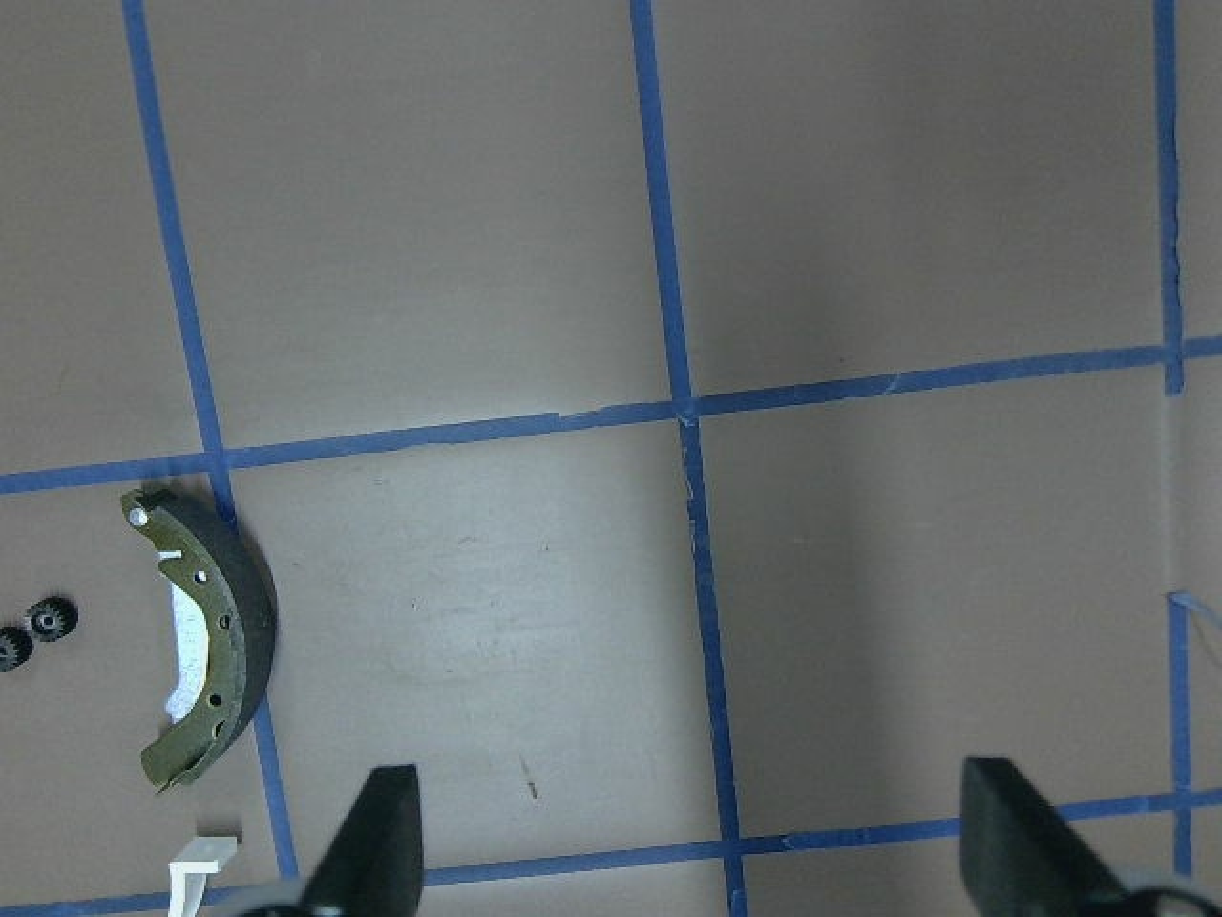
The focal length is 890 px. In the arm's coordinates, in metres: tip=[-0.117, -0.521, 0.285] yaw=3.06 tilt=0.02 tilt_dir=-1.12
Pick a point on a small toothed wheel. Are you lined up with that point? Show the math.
Small toothed wheel: pixel (52, 616)
Spot straight below the gripper: (650, 518)
Gap right in the picture ≈ -0.309 m
Gap up in the picture ≈ -0.044 m
Picture right, in the arm's axes = (cos(yaw), sin(yaw)) = (cos(3.06), sin(3.06)) = (-0.997, 0.082)
Picture up, in the arm's axes = (-sin(yaw), cos(yaw)) = (-0.082, -0.997)
Move = gap right × picture right + gap up × picture up = -0.309 × (-0.997, 0.082) + (-0.044) × (-0.082, -0.997) = (0.312, 0.019) m
Target = tip + move = (-0.117, -0.521) + (0.312, 0.019) = (0.195, -0.502) m
Distance to move = √(0.312² + 0.019²) = 0.313 m
Lined up (within 0.02 m)? 0.313 ≥ 0.02, so no
